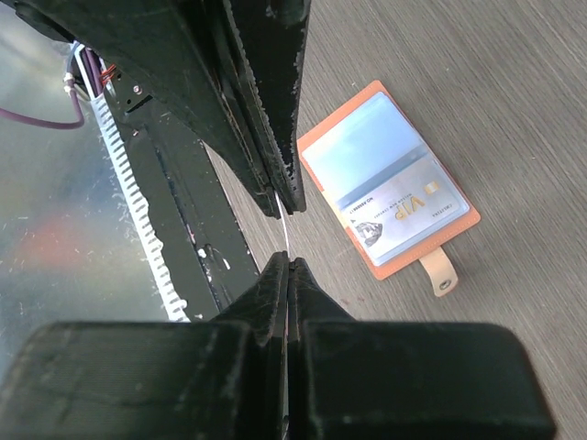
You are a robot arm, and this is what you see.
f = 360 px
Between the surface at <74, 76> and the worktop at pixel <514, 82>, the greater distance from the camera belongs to the surface at <74, 76>.
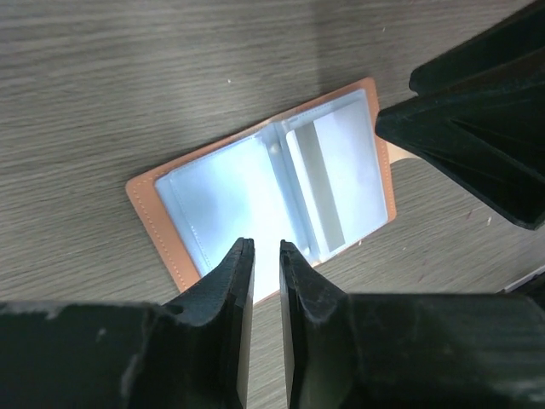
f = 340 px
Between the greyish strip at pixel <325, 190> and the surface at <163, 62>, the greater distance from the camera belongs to the greyish strip at pixel <325, 190>.
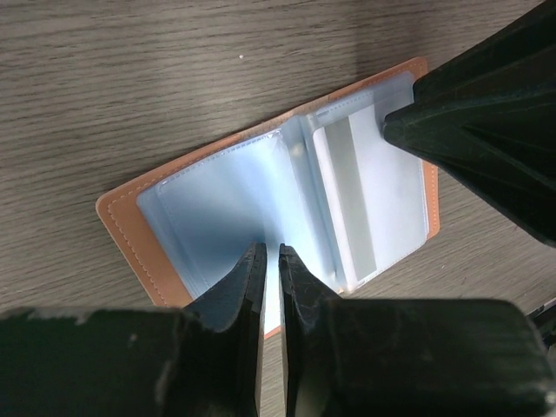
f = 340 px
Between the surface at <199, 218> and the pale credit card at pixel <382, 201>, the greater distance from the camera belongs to the pale credit card at pixel <382, 201>.
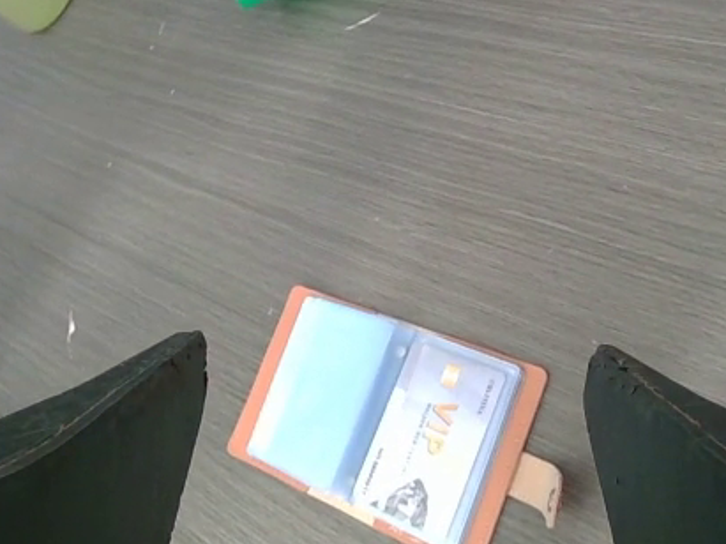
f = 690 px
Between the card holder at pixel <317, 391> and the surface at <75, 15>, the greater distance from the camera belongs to the surface at <75, 15>.
